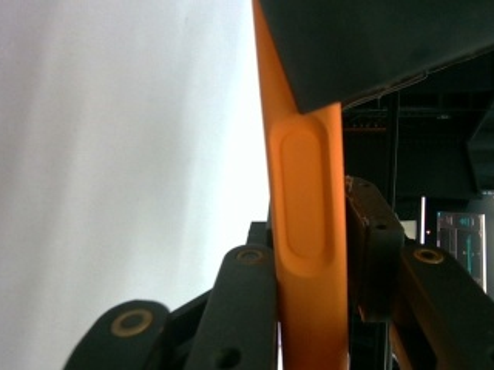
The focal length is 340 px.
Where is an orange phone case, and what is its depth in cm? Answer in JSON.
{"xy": [303, 134], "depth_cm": 5.6}
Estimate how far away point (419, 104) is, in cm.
197.1
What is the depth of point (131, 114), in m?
0.154
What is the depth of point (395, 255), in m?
0.071
